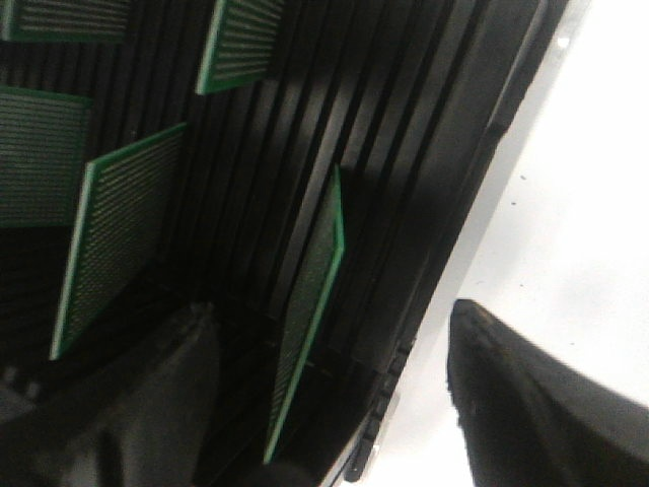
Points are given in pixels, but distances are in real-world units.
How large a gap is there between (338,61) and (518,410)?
125 mm

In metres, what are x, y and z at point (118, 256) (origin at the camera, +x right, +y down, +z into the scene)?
(-0.070, 0.012, 0.168)

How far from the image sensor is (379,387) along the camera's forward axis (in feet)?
0.633

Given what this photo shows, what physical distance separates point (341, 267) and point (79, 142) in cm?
12.5

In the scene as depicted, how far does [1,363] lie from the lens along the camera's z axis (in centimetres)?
14.5

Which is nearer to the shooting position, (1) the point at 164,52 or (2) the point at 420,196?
(2) the point at 420,196

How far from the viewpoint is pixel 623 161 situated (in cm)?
17.3

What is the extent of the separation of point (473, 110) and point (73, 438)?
13.7 centimetres

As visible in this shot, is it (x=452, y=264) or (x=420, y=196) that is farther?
(x=452, y=264)

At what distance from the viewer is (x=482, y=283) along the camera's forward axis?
192 mm

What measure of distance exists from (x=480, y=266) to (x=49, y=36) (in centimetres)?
16.4

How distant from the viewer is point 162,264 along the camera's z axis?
0.706ft

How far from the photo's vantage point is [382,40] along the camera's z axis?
16.5 centimetres

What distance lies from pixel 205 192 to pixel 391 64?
0.290 ft

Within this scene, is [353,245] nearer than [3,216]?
Yes

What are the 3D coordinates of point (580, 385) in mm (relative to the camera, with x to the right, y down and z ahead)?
(42, 27, 82)

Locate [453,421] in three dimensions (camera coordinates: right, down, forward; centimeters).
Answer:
(5.2, 8.1, 20.1)

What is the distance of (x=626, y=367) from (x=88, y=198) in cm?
18.5

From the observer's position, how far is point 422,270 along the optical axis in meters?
0.174

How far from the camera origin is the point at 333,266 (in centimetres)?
11.0

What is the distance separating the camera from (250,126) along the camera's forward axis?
0.616ft
